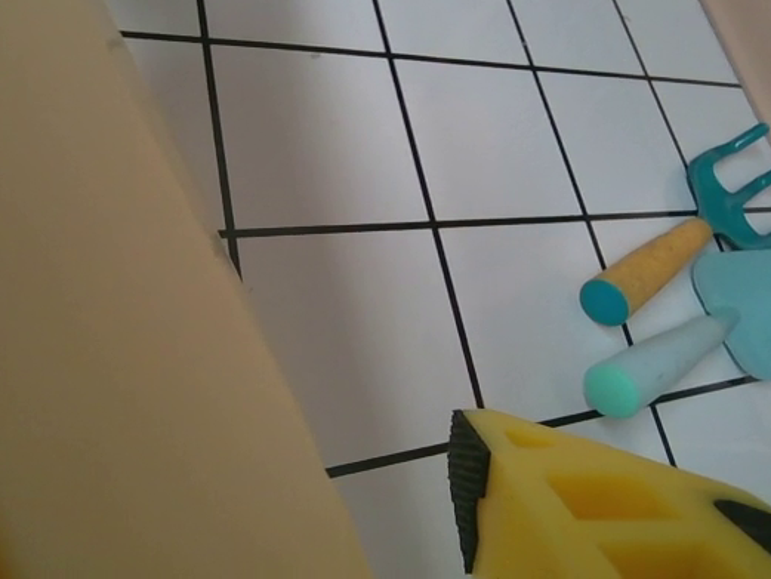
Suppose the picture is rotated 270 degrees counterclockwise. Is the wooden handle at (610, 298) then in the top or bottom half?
bottom
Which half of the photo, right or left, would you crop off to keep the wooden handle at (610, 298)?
left
